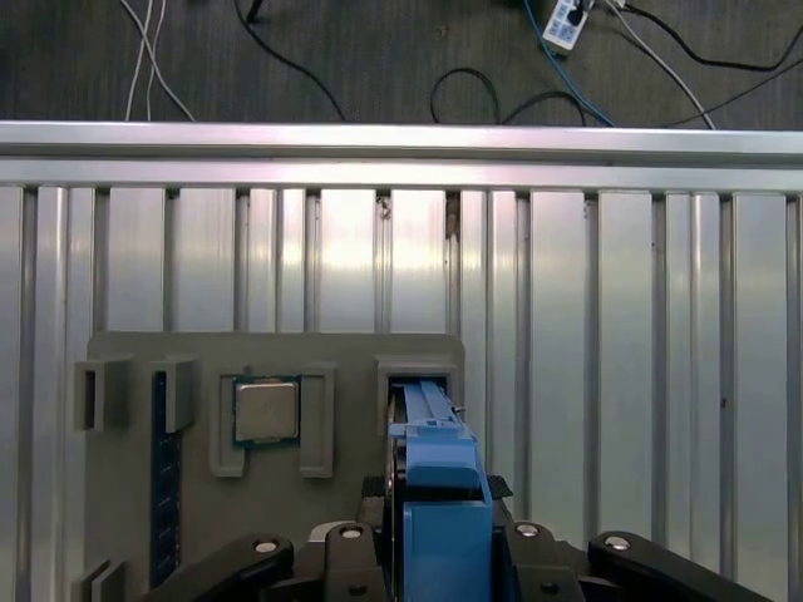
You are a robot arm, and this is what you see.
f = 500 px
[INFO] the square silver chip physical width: 32 millimeters
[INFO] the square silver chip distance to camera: 263 millimeters
